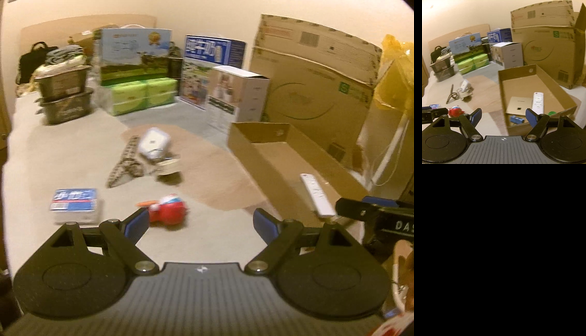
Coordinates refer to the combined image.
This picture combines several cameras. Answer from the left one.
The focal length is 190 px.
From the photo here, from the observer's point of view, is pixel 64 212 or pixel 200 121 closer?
pixel 64 212

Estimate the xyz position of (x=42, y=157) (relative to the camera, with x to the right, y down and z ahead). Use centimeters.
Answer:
(-39.3, -1.6, 35.8)

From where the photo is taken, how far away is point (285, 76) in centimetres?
48.8

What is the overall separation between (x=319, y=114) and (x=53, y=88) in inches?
31.28

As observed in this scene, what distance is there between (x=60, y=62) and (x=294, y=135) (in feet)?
4.192

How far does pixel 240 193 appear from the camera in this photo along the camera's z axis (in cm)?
36.1

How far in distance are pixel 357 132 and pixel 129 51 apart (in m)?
0.738

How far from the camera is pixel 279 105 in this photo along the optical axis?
0.536m

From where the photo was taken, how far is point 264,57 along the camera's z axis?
510 mm

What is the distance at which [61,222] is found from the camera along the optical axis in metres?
0.239

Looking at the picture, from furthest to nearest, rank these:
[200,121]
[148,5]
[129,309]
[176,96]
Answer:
[148,5]
[176,96]
[200,121]
[129,309]

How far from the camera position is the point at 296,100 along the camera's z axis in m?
0.492

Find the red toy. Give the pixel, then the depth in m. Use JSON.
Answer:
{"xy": [171, 210], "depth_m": 0.262}

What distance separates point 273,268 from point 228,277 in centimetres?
1.7

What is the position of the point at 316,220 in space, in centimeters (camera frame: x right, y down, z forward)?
(16.9, 8.3, 23.9)

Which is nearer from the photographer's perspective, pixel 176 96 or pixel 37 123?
pixel 37 123

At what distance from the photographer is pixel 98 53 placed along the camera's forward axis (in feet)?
1.610

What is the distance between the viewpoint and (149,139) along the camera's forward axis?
408 millimetres
